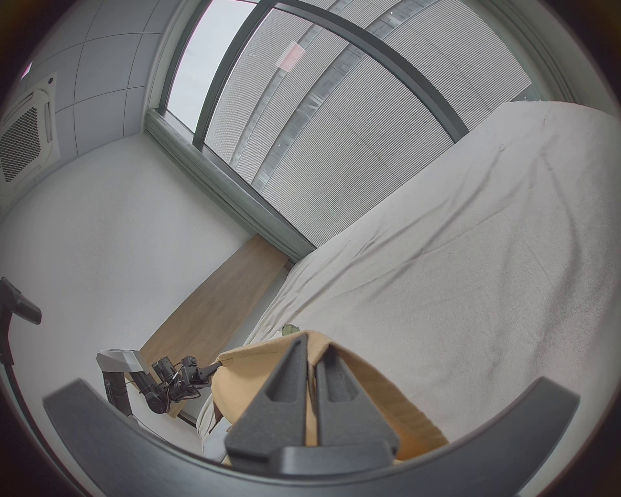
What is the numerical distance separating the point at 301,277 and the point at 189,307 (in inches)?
30.69

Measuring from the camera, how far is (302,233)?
5.035 ft

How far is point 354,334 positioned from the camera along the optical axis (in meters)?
0.372

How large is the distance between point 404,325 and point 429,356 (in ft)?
0.281

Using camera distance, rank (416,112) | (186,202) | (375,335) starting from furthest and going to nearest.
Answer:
(186,202), (416,112), (375,335)

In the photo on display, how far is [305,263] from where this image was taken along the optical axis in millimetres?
1311

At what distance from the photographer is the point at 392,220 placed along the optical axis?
0.646 metres

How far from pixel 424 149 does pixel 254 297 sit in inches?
60.84

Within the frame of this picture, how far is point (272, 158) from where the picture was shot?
4.077ft

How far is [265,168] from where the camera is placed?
4.324 ft

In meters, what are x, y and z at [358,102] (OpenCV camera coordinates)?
(0.301, -0.906, 0.809)

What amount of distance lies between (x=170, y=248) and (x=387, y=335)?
1.449 meters

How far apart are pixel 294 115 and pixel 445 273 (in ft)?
4.191

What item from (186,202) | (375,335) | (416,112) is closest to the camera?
(375,335)

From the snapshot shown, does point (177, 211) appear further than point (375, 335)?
Yes

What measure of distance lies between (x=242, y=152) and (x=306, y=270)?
1168 mm

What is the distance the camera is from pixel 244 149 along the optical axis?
1.282 metres

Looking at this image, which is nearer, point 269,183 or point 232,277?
point 232,277

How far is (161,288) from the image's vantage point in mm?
893

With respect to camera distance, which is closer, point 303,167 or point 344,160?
point 344,160

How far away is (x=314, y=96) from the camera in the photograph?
2.853ft

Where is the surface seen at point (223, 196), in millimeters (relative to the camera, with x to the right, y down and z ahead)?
(-778, -472, 1375)

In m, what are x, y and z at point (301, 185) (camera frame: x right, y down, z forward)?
(-0.063, -0.504, 1.285)
